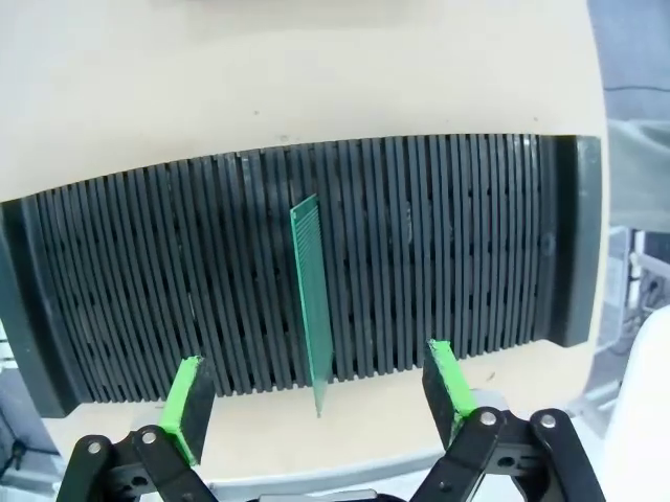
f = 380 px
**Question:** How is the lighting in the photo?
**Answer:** Bright, with a washed-out tabletop

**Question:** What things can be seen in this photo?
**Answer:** A black slotted rack with a thin green board standing in it, on a pale table, with two gripper fingers at the bottom edge.

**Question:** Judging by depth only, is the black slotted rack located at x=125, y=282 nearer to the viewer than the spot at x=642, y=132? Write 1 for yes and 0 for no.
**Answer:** 1

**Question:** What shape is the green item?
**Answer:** Thin, flat and long

